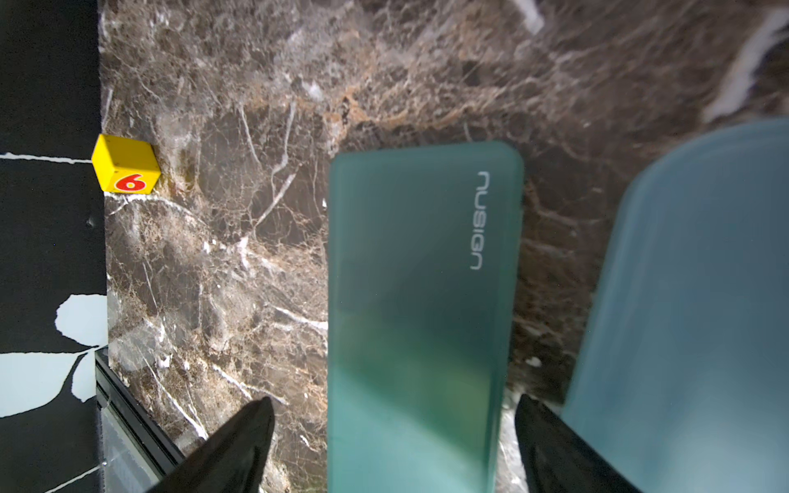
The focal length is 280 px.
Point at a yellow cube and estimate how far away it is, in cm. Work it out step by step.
Pixel: (125, 164)
Edges: (122, 193), (129, 139)
Apparent span = √((129 - 122)² + (193 - 139)²) = 54 px
Physical span ≈ 3.9 cm
Distance from the camera = focal length × physical span / apparent span = 280 × 3.9 / 54 = 20.2 cm
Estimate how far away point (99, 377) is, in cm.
34.2
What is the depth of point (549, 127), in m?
0.09
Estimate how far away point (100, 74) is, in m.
0.25
